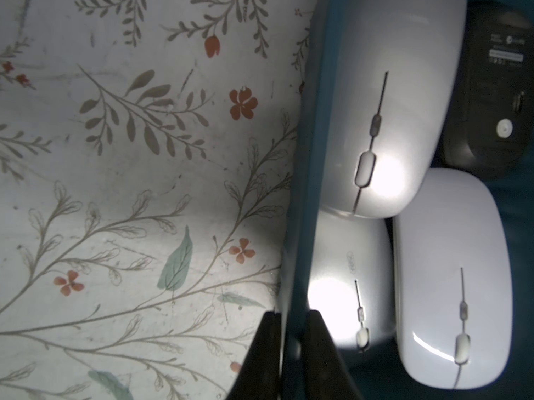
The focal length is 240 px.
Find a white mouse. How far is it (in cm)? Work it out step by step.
Position in the image: (452, 264)
Endpoints: (395, 280), (510, 276)
Span in pixels = √((510 − 395)² + (280 − 276)²) = 115 px
Real span ≈ 5.7 cm
Depth = focal length × real span / span in pixels = 240 × 5.7 / 115 = 11.9 cm
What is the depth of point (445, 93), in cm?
9.8
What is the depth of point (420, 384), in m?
0.143
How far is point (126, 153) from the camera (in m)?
0.121
